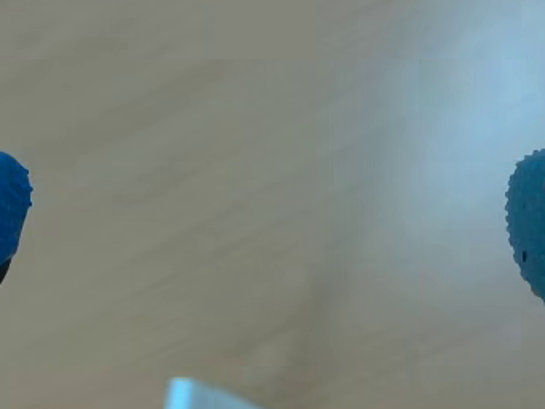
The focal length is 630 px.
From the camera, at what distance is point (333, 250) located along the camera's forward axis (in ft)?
0.894

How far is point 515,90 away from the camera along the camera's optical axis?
0.936ft

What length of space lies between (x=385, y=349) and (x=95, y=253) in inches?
5.36

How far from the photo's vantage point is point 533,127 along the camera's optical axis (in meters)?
0.277

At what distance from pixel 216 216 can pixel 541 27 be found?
174 millimetres

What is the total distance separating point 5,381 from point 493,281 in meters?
0.211

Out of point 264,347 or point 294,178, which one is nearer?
point 264,347

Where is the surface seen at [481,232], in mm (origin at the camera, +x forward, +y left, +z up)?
(264, -84, -11)

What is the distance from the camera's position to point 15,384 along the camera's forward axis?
27.6cm

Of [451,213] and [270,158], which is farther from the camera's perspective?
[270,158]

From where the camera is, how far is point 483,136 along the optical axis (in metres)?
0.280

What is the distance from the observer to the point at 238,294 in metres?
0.272

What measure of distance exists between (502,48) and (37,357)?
0.833 feet

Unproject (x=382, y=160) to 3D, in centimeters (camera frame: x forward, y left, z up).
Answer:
(28.4, -4.8, 2.0)

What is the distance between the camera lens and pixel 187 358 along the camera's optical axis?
265 millimetres

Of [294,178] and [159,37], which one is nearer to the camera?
[294,178]

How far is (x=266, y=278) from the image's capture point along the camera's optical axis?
273 millimetres

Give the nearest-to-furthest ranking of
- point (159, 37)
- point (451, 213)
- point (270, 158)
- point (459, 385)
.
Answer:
point (459, 385), point (451, 213), point (270, 158), point (159, 37)

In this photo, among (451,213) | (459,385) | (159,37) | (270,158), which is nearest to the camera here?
(459,385)

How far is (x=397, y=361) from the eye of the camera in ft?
0.824

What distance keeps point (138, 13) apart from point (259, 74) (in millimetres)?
89

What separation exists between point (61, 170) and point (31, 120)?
0.040m

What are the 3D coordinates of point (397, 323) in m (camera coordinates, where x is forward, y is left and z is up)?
(0.256, -0.048, -0.046)
